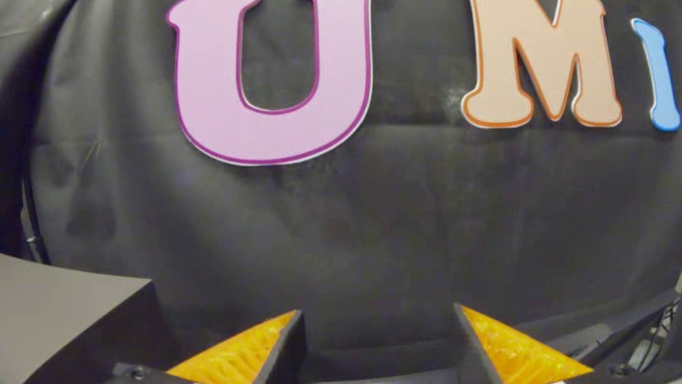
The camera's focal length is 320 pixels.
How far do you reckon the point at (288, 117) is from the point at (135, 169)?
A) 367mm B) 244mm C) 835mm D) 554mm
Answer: B) 244mm
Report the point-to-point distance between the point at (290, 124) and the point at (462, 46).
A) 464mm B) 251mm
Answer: B) 251mm
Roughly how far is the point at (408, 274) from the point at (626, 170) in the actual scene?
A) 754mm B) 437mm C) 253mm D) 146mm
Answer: B) 437mm
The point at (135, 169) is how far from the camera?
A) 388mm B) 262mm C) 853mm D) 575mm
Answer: A) 388mm
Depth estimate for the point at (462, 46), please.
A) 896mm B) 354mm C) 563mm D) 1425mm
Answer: B) 354mm
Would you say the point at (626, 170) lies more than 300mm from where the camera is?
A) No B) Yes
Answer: B) Yes
